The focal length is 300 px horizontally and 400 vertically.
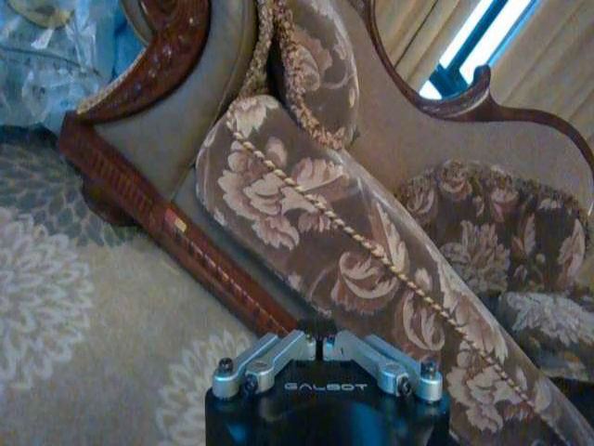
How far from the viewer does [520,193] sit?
1.264 metres

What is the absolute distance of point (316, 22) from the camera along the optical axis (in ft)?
2.295

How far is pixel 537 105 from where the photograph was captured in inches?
75.25

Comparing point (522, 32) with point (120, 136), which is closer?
point (120, 136)

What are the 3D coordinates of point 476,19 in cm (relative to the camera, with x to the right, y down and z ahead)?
(110.1, -97.3, 189.1)

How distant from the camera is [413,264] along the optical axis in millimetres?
673

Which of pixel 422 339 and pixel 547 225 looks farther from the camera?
pixel 547 225

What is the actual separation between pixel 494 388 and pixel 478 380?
0.045 meters

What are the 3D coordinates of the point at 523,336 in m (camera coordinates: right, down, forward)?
(0.775, 0.290, 1.045)

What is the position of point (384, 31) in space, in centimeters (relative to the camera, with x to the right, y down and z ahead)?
(51.6, -90.4, 187.0)

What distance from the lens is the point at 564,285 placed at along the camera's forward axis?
131.8cm

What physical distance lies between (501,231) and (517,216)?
90 millimetres

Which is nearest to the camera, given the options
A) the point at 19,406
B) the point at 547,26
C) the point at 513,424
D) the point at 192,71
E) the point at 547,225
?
the point at 19,406

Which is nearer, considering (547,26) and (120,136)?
(120,136)

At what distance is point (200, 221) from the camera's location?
2.430 ft

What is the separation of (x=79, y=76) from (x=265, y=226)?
21.11 inches

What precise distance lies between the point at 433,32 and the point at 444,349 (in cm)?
164.4

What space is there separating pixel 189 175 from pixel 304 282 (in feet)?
1.080

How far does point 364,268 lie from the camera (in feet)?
2.124

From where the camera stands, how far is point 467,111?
147.1 cm

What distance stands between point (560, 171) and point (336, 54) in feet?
4.584

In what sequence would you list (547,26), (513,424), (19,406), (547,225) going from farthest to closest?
(547,26) → (547,225) → (513,424) → (19,406)

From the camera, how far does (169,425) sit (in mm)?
599
